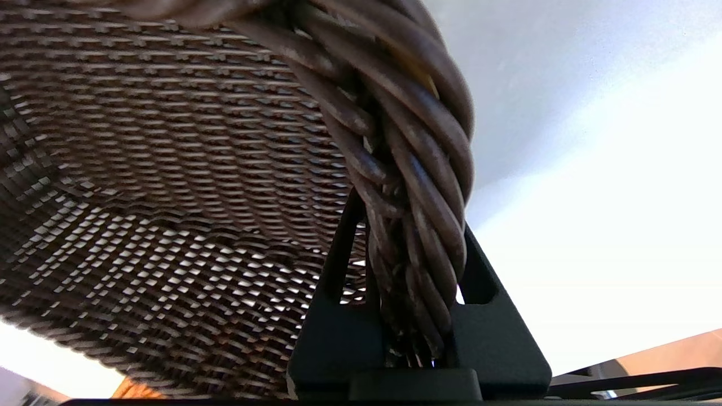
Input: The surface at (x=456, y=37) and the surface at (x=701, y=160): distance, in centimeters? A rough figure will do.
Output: Roughly 16 cm in a straight line.
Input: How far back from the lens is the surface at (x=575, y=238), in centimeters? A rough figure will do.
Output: Roughly 27 cm.
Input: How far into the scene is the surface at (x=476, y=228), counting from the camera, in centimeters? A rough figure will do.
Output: Around 28 cm.
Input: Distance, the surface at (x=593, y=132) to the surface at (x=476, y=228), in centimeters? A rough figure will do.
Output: 10 cm or so.
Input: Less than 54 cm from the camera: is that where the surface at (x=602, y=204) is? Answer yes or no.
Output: Yes.
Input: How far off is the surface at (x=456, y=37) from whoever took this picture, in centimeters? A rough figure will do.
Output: 20 cm or so.
